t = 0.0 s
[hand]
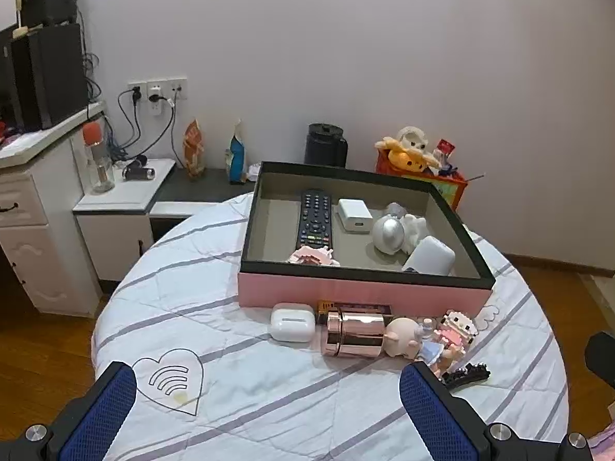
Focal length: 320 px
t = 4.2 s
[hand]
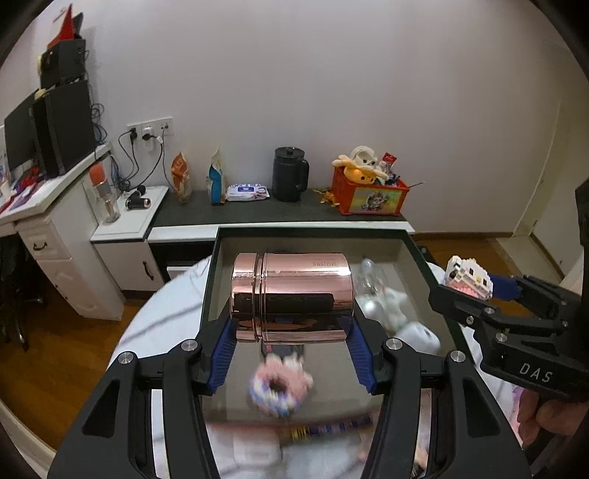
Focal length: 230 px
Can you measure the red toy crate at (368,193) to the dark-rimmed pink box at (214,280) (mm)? 857
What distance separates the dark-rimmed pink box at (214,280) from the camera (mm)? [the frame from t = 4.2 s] 246
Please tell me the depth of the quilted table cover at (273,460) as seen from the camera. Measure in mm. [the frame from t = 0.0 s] 211
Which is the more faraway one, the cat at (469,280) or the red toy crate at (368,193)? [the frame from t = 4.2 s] red toy crate
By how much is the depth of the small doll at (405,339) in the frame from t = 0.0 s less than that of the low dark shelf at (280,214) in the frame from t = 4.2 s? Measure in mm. 686
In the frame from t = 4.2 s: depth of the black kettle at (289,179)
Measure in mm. 952
